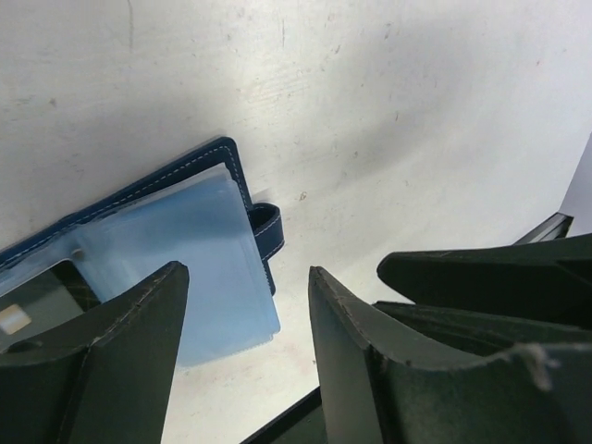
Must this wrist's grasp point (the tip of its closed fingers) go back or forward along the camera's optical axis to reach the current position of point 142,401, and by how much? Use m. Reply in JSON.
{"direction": "back", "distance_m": 0.055}

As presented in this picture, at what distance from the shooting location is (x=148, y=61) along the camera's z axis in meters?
0.143

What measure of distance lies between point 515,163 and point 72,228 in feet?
1.347

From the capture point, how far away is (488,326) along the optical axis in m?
0.131

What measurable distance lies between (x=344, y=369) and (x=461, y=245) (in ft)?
1.208

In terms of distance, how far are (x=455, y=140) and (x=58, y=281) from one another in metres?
0.286

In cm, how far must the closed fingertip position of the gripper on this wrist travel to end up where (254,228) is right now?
5.2

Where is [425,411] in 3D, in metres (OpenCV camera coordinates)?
(0.016, 0.024, 0.051)

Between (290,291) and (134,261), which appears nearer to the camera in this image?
(134,261)

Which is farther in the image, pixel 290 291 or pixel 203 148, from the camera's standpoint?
pixel 290 291

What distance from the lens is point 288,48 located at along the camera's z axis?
181 mm

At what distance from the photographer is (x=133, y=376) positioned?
8.6 cm

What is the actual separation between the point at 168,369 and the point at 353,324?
6.4 centimetres

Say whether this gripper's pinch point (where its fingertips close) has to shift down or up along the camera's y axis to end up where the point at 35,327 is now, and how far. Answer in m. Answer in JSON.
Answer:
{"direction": "down", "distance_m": 0.022}

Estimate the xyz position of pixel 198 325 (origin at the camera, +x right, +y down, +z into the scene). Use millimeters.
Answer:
(-48, 50, 191)

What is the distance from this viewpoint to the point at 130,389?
0.085 metres

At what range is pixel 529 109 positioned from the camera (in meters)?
0.383

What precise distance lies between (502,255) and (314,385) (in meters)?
0.231

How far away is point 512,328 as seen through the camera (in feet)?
0.421

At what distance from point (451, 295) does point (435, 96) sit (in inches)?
6.17

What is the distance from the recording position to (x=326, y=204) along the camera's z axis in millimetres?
248

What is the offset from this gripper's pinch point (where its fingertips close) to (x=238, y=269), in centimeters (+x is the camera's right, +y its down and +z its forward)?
(-0.8, 0.3, 3.2)

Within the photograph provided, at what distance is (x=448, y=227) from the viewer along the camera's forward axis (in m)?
0.378

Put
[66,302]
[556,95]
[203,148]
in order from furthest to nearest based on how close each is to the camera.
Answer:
[556,95], [203,148], [66,302]

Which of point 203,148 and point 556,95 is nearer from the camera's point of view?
point 203,148

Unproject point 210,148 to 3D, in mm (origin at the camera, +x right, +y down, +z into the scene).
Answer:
(-38, -32, 174)

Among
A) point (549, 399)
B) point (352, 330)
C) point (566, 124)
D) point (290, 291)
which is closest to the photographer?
point (549, 399)
